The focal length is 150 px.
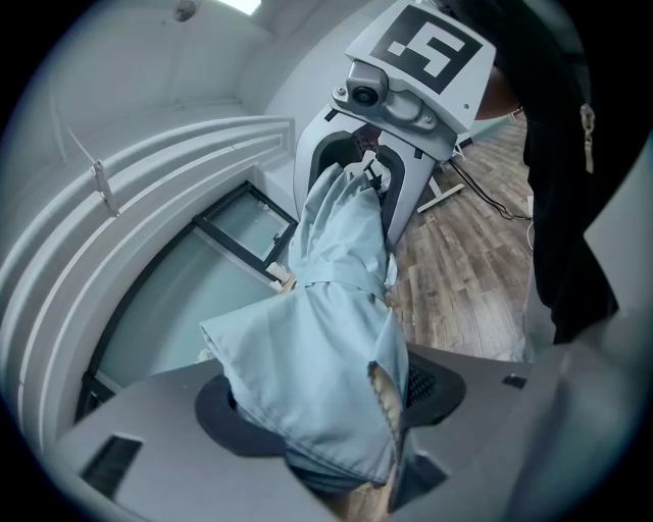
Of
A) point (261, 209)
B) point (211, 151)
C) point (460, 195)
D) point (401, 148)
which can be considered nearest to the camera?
point (401, 148)

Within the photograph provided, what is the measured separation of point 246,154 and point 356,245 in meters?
2.320

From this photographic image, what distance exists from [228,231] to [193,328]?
1028 millimetres

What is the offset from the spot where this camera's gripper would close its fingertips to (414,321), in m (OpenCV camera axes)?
(0.602, 0.367, 0.864)

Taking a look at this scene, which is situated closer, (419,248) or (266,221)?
(419,248)

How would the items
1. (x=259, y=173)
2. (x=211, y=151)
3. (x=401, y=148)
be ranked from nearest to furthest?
(x=401, y=148)
(x=211, y=151)
(x=259, y=173)

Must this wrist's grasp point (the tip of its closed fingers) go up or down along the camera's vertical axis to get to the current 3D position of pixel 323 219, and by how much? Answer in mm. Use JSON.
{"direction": "up", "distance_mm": 89}

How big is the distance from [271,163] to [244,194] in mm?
610

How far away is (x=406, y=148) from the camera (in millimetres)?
90

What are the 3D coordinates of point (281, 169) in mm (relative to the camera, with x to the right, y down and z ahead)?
(-697, -1360, 1982)

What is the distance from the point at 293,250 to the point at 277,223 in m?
2.060

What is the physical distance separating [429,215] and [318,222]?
1.786 metres

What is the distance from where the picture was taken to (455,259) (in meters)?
0.981

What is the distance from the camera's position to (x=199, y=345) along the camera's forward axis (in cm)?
95.1

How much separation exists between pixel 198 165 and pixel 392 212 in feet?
5.738

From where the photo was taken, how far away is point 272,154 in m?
2.011

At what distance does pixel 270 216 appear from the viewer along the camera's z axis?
1.971 m

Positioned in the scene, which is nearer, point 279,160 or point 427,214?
point 427,214

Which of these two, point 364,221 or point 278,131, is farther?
point 278,131

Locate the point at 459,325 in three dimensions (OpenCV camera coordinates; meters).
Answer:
(0.788, 0.381, 0.724)

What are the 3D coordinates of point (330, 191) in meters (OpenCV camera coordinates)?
(0.001, -0.060, 0.122)

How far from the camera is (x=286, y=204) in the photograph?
1.964 m

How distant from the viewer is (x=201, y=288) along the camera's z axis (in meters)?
1.135

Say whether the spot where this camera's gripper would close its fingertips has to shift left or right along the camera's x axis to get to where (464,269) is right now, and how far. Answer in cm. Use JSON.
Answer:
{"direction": "right", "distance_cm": 95.5}

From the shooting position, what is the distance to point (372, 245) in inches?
4.43

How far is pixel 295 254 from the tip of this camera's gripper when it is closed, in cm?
7.0

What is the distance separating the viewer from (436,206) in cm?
143.6
